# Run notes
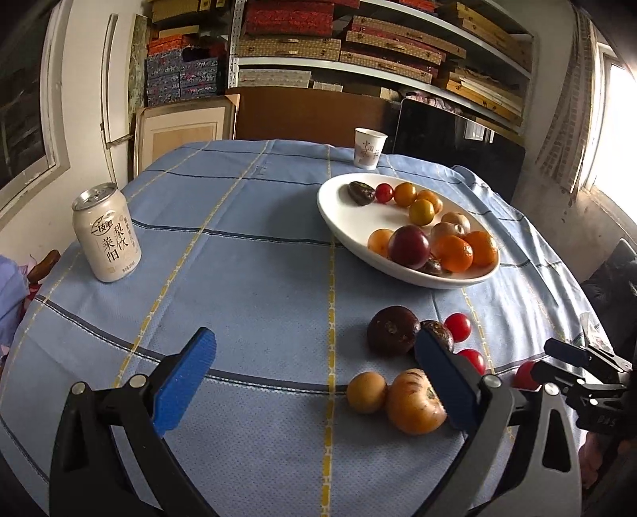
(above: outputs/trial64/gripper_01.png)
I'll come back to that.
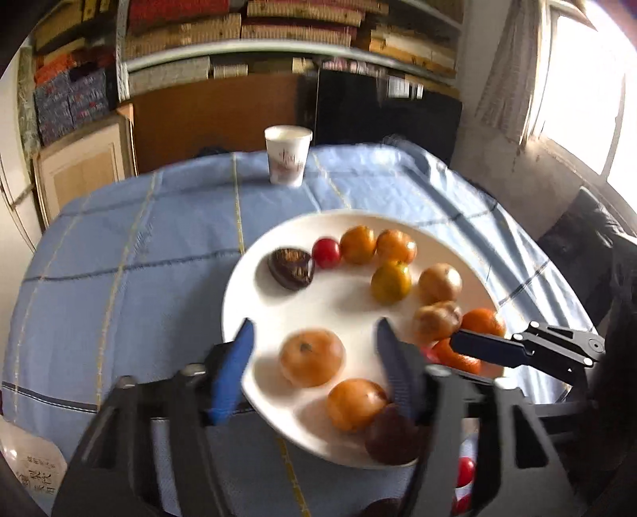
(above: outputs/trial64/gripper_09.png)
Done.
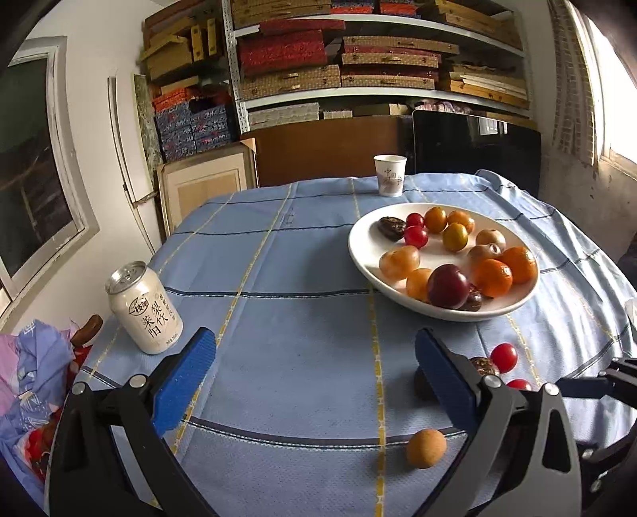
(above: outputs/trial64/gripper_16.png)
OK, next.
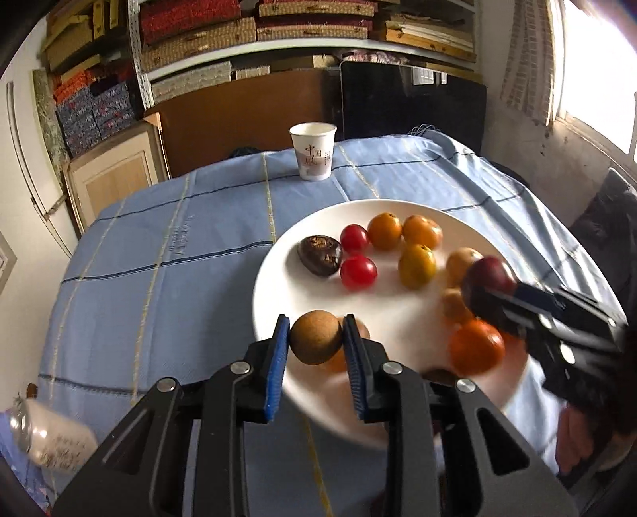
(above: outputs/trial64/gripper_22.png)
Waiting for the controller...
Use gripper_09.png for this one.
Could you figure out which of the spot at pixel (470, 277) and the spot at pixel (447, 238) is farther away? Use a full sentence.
Checking the spot at pixel (470, 277) against the spot at pixel (447, 238), the farther from the camera turns out to be the spot at pixel (447, 238).

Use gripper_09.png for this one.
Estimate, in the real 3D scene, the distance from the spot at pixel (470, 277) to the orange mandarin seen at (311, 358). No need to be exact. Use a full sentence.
The estimated distance from the orange mandarin seen at (311, 358) to the spot at pixel (470, 277) is 8 in.

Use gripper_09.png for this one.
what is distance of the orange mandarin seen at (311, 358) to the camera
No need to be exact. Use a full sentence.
The camera sees the orange mandarin seen at (311, 358) at a depth of 6 in.

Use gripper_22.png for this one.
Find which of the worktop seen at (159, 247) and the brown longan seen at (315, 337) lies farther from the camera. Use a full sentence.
Comparing the brown longan seen at (315, 337) and the worktop seen at (159, 247), the more distant object is the worktop.

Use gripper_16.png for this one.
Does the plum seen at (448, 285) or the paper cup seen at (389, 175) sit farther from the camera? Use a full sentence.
Of the pair the plum seen at (448, 285) and the paper cup seen at (389, 175), the one farther out is the paper cup.

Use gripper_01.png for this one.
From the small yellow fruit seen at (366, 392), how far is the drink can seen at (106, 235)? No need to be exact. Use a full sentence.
Measured point to point, the small yellow fruit seen at (366, 392) and the drink can seen at (106, 235) are 10 in apart.

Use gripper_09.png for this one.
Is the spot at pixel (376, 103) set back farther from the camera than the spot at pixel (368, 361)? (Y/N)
Y.

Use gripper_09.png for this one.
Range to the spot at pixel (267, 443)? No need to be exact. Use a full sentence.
Along the camera's viewing axis, the spot at pixel (267, 443) is 5 in out.

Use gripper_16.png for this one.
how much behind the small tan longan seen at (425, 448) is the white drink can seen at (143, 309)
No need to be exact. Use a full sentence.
The extra depth of the white drink can seen at (143, 309) over the small tan longan seen at (425, 448) is 3 in.

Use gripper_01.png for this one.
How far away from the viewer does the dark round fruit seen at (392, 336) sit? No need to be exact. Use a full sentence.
The depth of the dark round fruit seen at (392, 336) is 7 in.

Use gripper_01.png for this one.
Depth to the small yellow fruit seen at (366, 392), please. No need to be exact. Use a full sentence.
Along the camera's viewing axis, the small yellow fruit seen at (366, 392) is 5 in out.

